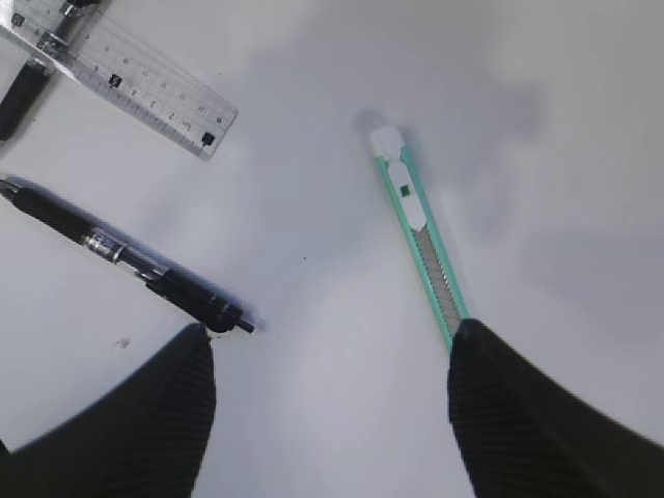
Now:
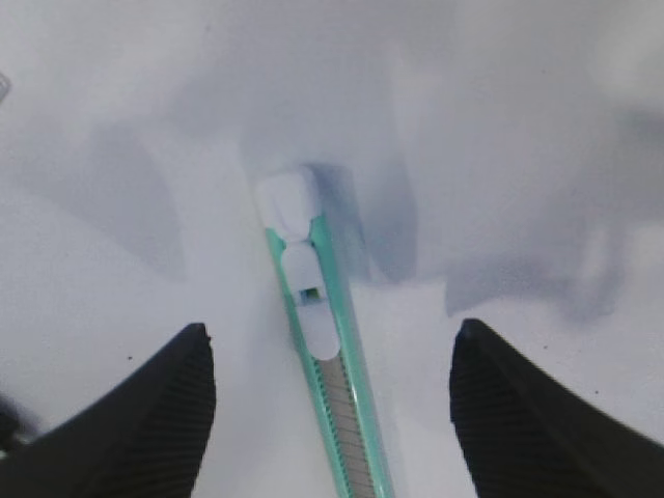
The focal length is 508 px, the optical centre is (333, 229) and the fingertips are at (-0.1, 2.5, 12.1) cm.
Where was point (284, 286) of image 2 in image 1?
[390, 186]
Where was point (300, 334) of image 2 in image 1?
[402, 215]
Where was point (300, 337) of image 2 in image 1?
[402, 217]
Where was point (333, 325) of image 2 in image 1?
[421, 208]
